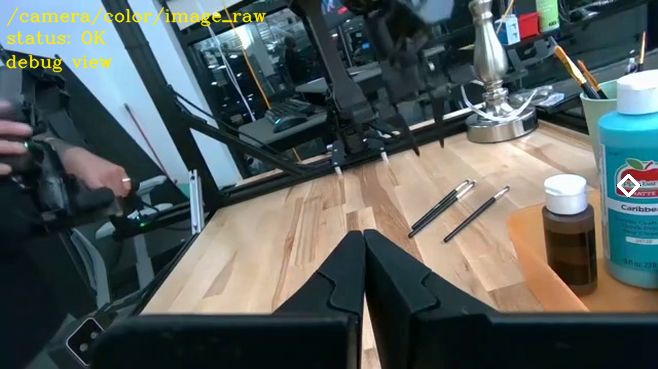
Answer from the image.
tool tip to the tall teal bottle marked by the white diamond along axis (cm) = 12
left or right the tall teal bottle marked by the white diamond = right
